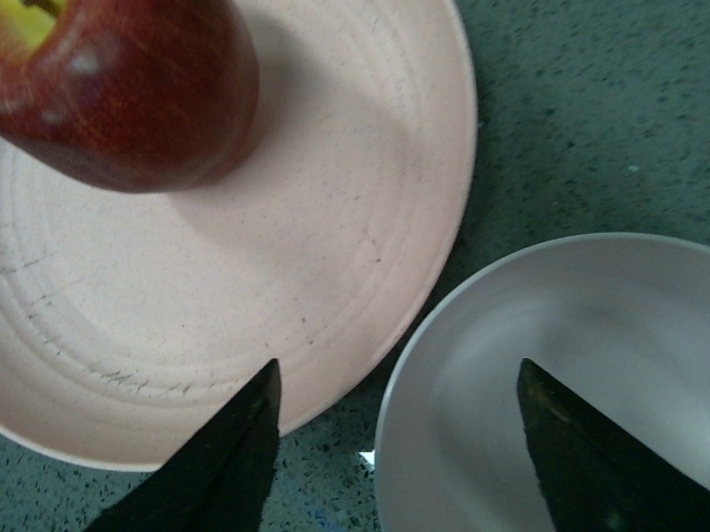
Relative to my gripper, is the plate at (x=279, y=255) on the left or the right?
Left
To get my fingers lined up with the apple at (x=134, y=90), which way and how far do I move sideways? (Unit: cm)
6.4 centimeters to the left
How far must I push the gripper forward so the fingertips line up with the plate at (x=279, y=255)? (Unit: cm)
About 7.4 centimeters
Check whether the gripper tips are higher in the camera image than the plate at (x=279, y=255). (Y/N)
N
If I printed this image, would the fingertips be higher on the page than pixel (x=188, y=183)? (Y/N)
N
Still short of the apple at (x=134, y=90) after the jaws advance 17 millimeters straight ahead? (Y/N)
Y
